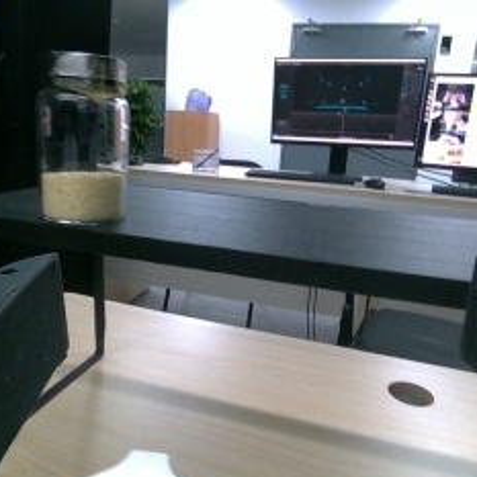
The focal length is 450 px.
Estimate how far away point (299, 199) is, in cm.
160.9
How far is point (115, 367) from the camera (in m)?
0.53
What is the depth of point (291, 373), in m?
0.54
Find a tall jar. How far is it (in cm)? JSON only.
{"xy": [82, 107], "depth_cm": 27.3}
